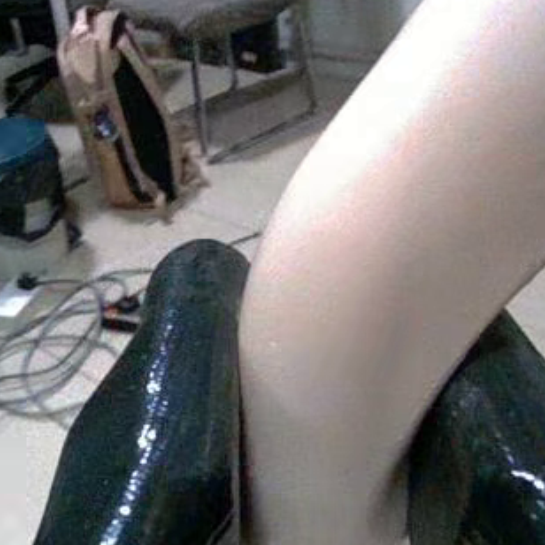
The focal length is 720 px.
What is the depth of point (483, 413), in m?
0.060
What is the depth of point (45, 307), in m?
1.346
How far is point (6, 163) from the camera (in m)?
1.276
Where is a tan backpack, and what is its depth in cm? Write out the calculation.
Pixel: (137, 181)
Edge pixels: (76, 20), (164, 209)
Size in pixels = sqrt((164 - 76)**2 + (209 - 20)**2) = 208 px
Actual size ~ 43.6 cm
Depth = focal length * actual size / size in pixels = 720 * 43.6 / 208 = 150.9 cm
